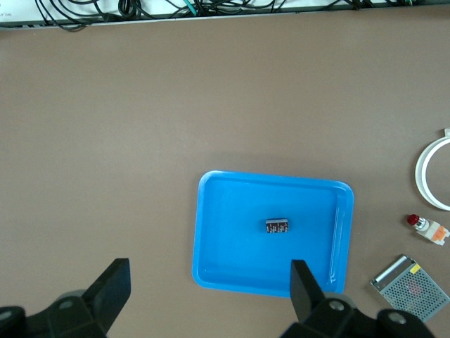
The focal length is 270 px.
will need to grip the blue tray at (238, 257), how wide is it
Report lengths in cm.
33.2 centimetres

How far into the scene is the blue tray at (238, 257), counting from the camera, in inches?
24.5 inches

